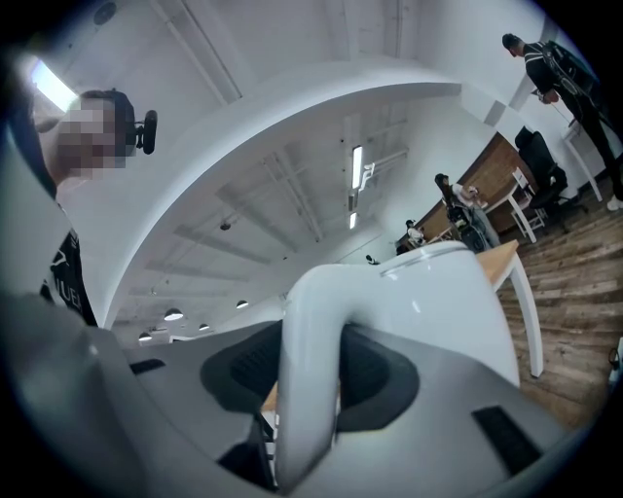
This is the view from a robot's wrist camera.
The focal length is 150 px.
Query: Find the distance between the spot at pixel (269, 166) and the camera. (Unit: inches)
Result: Roughly 102.0 in from the viewpoint.
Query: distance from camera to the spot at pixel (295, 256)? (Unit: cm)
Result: I'd estimate 734.4 cm.
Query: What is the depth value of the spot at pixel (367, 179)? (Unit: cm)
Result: Approximately 362.9 cm.
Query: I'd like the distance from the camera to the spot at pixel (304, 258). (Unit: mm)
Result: Depth: 7224 mm.
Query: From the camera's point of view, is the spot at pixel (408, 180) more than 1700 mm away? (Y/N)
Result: Y
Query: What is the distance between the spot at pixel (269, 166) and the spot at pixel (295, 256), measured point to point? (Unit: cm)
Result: About 514.4 cm.
